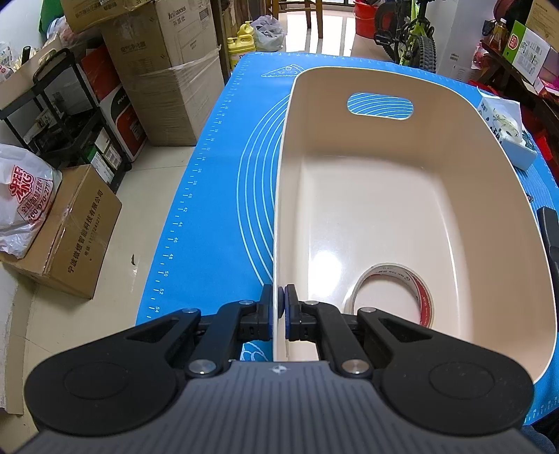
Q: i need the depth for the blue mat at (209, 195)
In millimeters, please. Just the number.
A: 291
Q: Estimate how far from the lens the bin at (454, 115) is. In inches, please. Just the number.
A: 8.7
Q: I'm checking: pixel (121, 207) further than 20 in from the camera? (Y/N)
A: Y.
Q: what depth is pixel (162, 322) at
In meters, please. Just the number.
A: 0.075
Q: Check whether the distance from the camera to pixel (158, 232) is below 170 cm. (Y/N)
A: Y.
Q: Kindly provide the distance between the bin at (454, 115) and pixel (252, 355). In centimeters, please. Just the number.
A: 32.0
